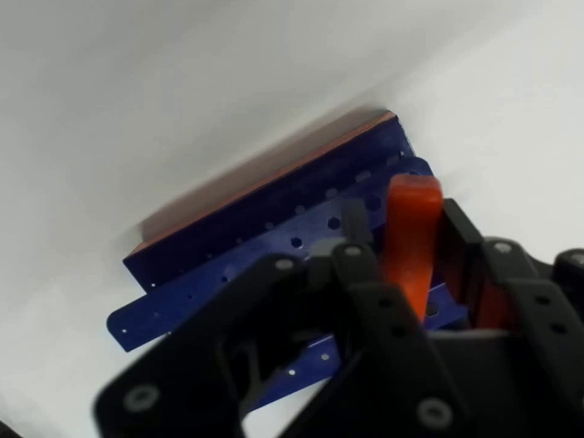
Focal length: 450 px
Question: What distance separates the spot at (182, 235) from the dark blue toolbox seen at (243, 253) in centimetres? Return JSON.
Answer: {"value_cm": 3.6}

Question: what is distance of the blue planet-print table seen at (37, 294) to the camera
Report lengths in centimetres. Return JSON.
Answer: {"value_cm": null}

